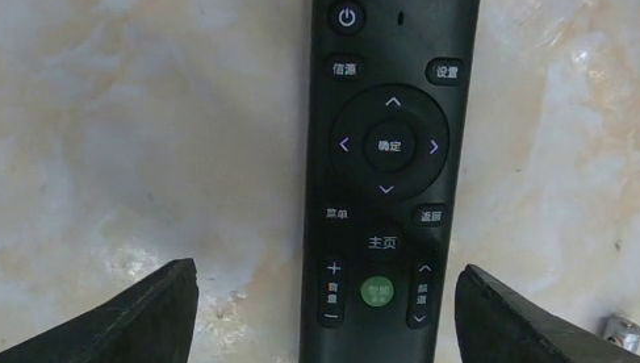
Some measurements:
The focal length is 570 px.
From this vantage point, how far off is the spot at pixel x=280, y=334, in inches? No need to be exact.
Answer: It's about 7 in away.
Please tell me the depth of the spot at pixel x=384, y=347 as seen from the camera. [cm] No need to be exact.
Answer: Around 16 cm.
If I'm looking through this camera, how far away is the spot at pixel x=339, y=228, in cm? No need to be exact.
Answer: Somewhere near 14 cm.
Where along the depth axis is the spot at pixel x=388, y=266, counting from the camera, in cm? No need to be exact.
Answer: It's 15 cm away.
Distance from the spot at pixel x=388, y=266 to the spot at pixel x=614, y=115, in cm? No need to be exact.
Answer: Somewhere around 7 cm.
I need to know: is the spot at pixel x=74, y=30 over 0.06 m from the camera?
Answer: yes
